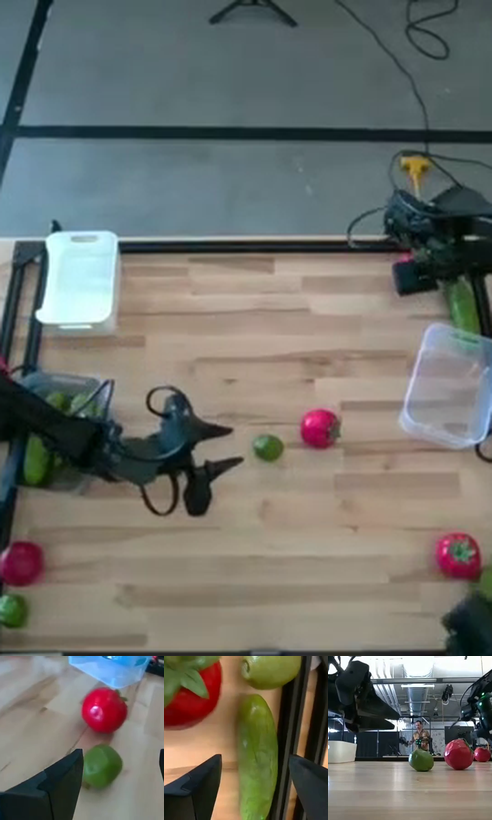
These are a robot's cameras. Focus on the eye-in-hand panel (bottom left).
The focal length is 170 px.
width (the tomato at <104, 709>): 6.1 centimeters.
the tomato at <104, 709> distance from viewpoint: 23.6 centimeters.
